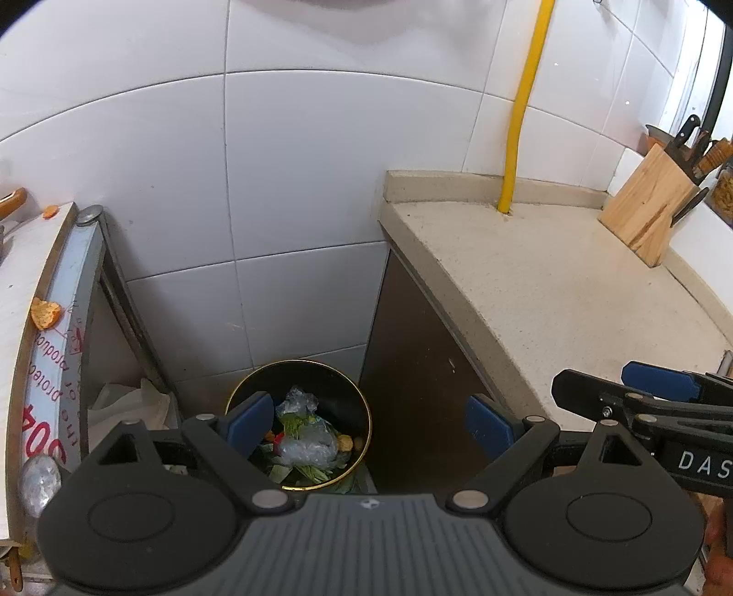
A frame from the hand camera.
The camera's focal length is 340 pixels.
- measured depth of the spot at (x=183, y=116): 27.0 cm
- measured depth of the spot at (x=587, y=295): 36.3 cm
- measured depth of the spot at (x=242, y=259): 43.4 cm
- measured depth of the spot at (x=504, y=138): 43.4 cm
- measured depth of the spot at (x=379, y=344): 61.3 cm
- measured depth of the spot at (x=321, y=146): 36.0 cm
